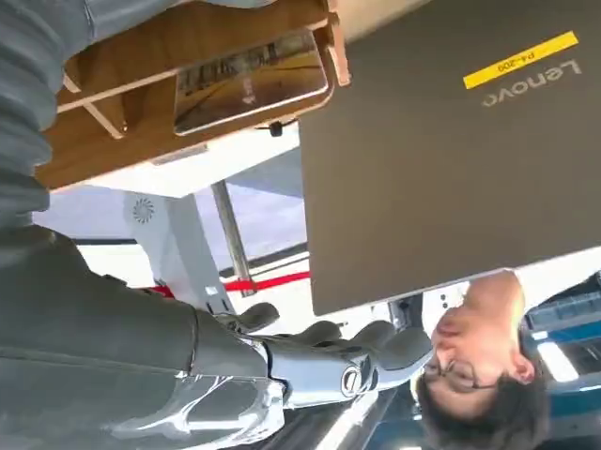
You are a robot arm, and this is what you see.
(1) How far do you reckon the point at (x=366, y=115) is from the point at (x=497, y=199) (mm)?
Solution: 131 mm.
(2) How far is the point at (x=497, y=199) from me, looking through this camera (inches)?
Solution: 9.7 in.
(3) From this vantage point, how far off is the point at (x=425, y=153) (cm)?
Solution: 28.7 cm.
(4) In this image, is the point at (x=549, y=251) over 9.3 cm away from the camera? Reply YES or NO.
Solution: YES.
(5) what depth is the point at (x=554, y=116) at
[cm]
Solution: 24.7 cm.
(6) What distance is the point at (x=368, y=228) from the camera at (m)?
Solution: 0.287 m.
